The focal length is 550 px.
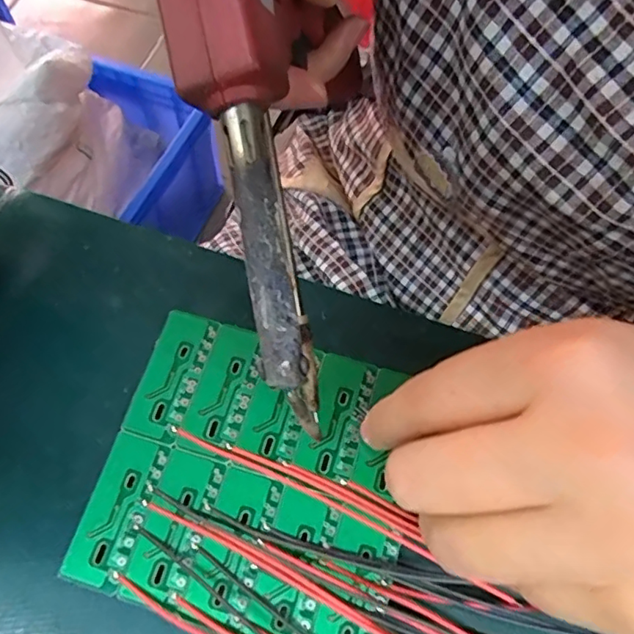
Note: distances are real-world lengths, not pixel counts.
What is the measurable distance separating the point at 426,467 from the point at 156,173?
82.4 cm

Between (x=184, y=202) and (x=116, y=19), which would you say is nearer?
(x=184, y=202)

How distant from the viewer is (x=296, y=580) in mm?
168

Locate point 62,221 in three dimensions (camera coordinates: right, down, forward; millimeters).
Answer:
(-108, -41, 232)

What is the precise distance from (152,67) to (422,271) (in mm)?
1250

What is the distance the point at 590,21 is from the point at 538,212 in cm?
6.3

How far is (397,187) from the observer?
331 mm

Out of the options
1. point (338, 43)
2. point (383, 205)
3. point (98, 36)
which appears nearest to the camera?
point (338, 43)

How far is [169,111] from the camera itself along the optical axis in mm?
1008

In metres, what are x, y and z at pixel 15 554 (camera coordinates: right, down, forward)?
(-0.099, 0.078, 0.174)

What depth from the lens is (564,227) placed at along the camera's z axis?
211 millimetres

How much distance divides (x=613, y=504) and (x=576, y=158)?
0.125 meters

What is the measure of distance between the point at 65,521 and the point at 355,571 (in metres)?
0.096

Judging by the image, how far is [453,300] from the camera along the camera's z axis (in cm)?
32.4

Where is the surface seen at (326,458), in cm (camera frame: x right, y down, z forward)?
(0.3, 4.8, 18.5)

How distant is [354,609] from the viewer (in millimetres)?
165

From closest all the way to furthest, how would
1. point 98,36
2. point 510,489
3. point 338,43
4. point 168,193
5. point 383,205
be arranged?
1. point 510,489
2. point 338,43
3. point 383,205
4. point 168,193
5. point 98,36

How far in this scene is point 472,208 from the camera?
237 mm

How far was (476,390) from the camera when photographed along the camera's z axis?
13.2 cm

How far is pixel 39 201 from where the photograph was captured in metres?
0.236

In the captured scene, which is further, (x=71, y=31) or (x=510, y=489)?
(x=71, y=31)

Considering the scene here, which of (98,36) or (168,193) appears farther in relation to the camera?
(98,36)

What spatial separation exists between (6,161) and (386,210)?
0.509 m
